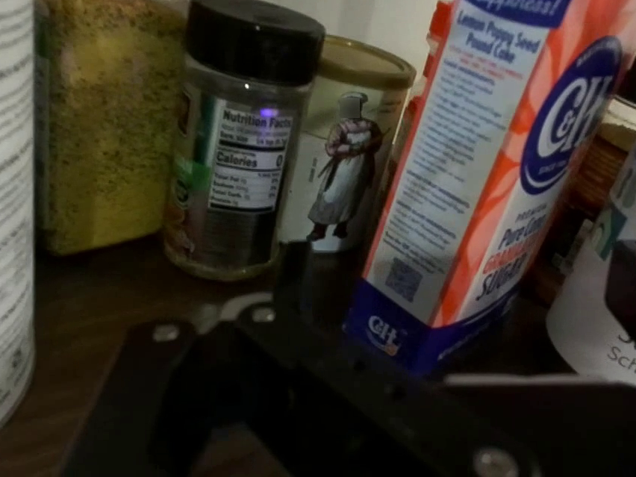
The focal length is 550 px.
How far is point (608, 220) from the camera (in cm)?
22.8
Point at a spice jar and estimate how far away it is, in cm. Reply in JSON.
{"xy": [255, 41], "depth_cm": 20.3}
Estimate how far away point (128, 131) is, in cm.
22.8
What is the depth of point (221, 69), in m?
0.208
